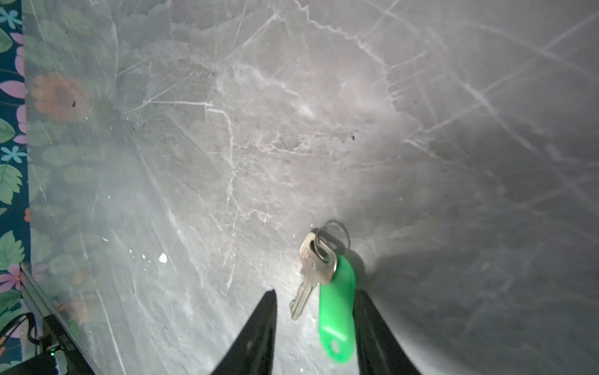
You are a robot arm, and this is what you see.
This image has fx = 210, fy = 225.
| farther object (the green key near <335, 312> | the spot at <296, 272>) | The spot at <296, 272>. |
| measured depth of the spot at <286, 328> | 13.1 cm. |
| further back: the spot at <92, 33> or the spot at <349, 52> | The spot at <92, 33>. |
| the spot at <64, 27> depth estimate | 28.2 cm. |
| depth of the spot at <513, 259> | 8.0 cm. |
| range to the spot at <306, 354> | 12.5 cm. |
